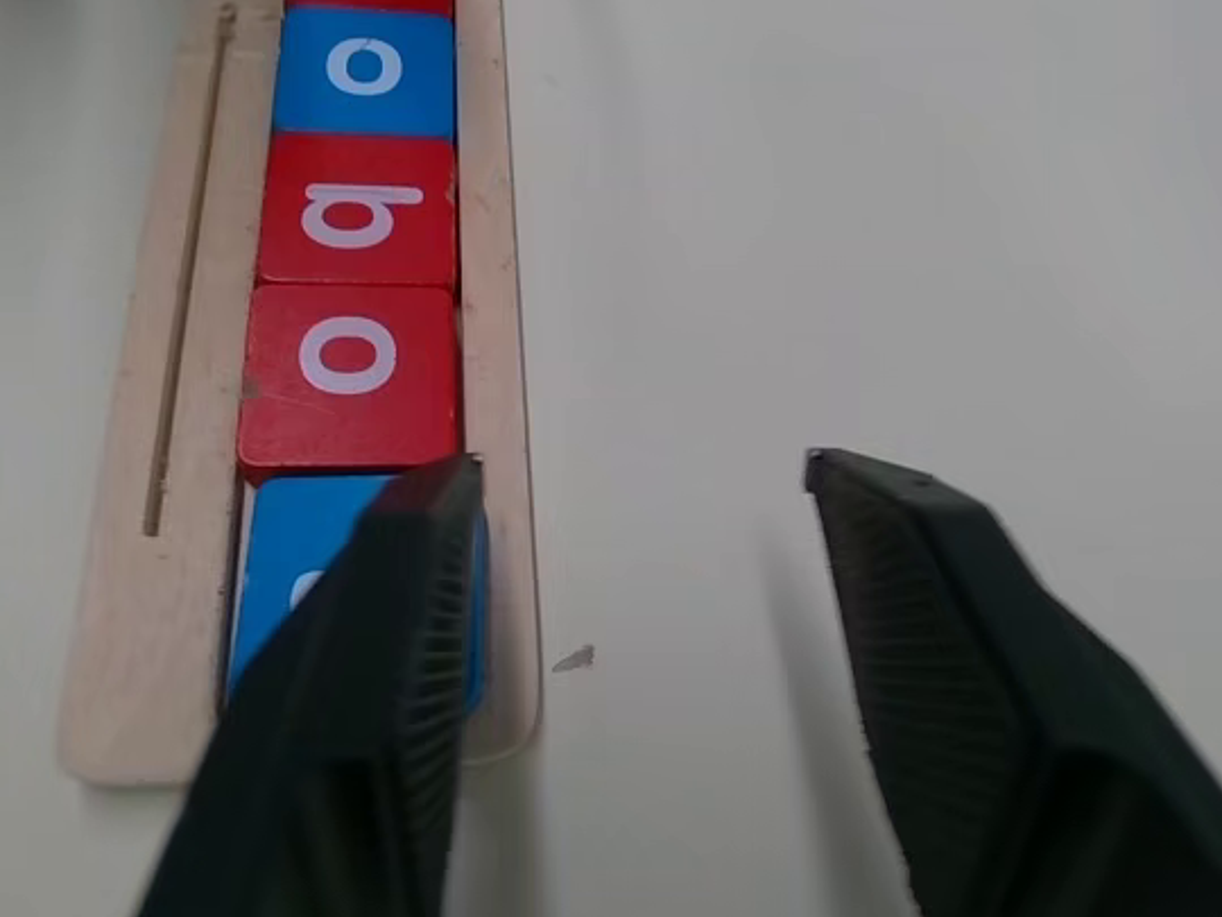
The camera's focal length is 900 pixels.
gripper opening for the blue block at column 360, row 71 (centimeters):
3
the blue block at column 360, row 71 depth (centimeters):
16
